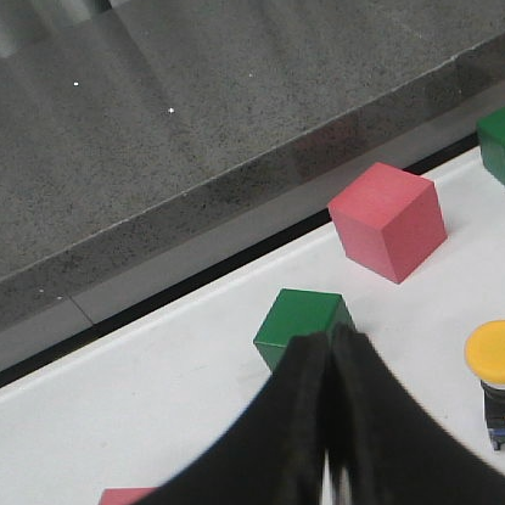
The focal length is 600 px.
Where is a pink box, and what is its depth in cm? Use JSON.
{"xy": [387, 214], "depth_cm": 42.9}
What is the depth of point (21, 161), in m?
0.608
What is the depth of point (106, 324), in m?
0.533
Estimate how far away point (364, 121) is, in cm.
48.8
